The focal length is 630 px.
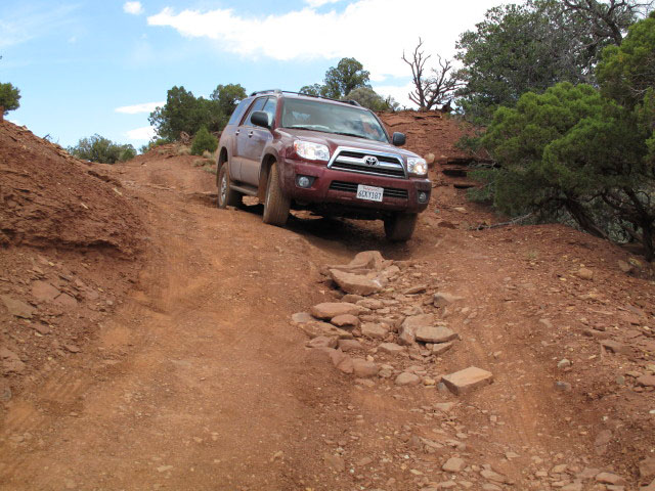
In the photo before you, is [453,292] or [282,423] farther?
[453,292]

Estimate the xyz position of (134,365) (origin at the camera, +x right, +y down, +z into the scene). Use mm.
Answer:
(-1281, 798, 4184)

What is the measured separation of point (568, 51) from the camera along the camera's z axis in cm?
1416

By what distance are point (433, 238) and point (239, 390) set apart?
18.4 ft

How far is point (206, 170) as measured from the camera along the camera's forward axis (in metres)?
19.7

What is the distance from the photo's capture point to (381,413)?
13.6 feet

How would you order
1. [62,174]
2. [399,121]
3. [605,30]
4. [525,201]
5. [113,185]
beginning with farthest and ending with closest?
[399,121], [605,30], [525,201], [113,185], [62,174]

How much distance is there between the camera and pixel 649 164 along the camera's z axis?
7309mm

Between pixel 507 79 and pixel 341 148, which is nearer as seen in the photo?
pixel 341 148

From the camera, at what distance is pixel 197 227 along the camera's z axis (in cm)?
757

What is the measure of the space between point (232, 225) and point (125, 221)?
177cm

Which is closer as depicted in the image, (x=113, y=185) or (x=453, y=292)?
(x=453, y=292)

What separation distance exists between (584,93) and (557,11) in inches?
230

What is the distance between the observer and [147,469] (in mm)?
3102

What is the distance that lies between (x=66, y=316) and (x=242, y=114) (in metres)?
6.49

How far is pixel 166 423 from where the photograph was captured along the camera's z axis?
3566 millimetres

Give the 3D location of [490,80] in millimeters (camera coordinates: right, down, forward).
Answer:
(3913, -3962, 15109)

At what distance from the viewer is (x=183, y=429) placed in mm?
3537

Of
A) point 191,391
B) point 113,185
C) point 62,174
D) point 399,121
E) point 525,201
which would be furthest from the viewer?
point 399,121

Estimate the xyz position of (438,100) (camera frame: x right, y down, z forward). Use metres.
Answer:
(4.28, -5.58, 24.28)

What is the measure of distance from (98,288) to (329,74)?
103 feet

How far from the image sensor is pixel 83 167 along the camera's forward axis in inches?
292

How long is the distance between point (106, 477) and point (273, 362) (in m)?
1.85
